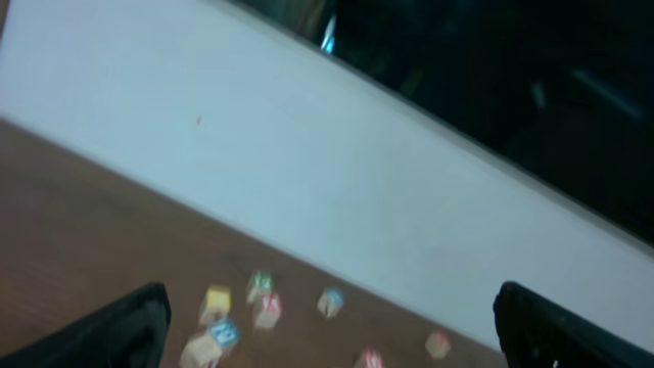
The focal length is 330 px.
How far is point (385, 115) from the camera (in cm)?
62.0
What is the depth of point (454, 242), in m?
0.70
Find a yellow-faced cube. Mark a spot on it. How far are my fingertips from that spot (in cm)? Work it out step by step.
Where the fingertips would meet: pixel (325, 302), depth ~ 9.5 cm
Yellow-faced cube: pixel (217, 303), depth ~ 42.9 cm
Forward = object depth - fingertip depth = 42.9 - 9.5 = 33.4 cm
Right of the fingertips ~ -14.4 cm
Down from the fingertips ~ 12.0 cm
Straight-line distance = sqrt(forward**2 + right**2 + down**2) = sqrt(33.4**2 + (-14.4)**2 + 12.0**2) = 38.3 cm
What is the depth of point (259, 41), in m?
0.58
